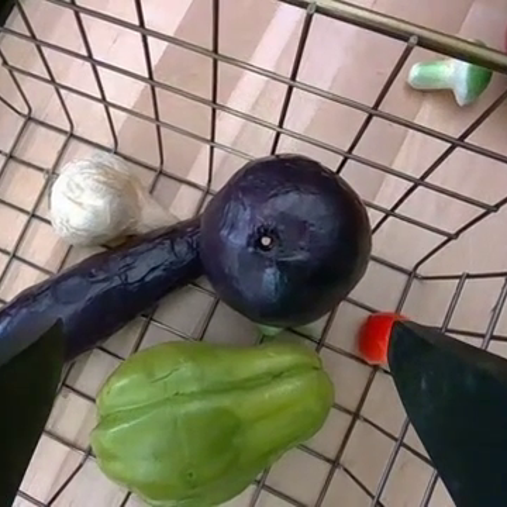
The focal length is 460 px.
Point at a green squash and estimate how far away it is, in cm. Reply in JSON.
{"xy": [207, 414], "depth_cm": 17.8}
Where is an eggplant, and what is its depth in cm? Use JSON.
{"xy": [88, 295], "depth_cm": 20.7}
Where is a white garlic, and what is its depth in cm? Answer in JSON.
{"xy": [93, 197], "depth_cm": 21.0}
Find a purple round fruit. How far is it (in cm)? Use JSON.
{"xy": [283, 241], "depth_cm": 16.6}
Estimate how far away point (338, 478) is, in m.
0.224
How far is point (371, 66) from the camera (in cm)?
24.8
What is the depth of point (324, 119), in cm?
24.8
